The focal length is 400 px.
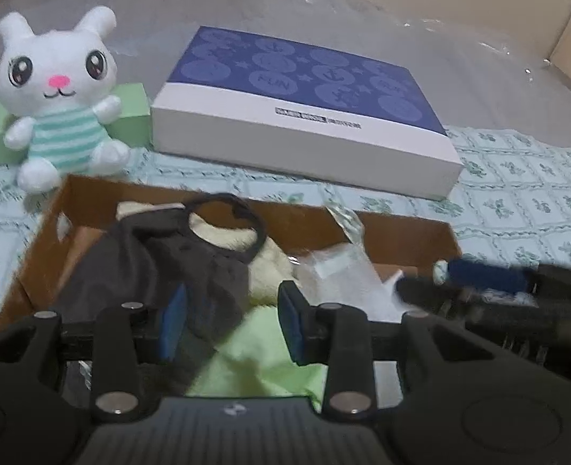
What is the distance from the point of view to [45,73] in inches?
11.33

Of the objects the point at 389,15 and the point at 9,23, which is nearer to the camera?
the point at 9,23

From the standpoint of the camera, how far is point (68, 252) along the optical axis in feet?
0.988

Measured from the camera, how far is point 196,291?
22.7 centimetres

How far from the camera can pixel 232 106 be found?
407 mm

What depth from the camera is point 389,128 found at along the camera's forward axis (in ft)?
1.462

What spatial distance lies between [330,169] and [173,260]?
0.806 ft

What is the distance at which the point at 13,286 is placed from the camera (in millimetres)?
209

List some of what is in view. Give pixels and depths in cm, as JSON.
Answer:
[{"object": "dark grey garment", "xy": [149, 265], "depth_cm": 23.7}, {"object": "small green box", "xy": [130, 115], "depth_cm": 38.8}, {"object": "flat blue-and-white box", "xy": [309, 110], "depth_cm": 43.4}, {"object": "pale green cloth", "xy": [261, 366], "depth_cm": 22.3}, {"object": "open cardboard box", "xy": [405, 235], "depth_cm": 34.9}, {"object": "white plush rabbit", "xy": [58, 94], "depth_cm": 29.9}]

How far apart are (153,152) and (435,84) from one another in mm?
586

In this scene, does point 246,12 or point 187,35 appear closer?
point 187,35

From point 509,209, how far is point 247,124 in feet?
1.226

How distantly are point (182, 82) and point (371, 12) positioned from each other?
83.6 centimetres

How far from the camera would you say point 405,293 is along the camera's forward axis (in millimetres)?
204

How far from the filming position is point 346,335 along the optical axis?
90 millimetres

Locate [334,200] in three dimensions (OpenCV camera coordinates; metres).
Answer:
(0.053, -0.034, 0.427)

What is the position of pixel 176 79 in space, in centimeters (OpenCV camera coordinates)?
(-12.4, -17.6, 42.5)

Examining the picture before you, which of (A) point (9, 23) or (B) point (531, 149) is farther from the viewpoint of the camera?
(B) point (531, 149)
